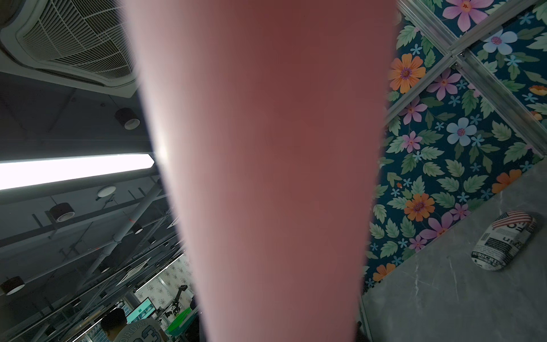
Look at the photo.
From the wrist cam's viewpoint, getting the tool on the paper at (x=267, y=148) means going up.
Relative to the camera, the paper at (x=267, y=148) sits at a depth of 4.5 centimeters.
Relative to the jaws, the side-to-side position of the paper at (x=267, y=148) is 0.4 centimeters to the left.
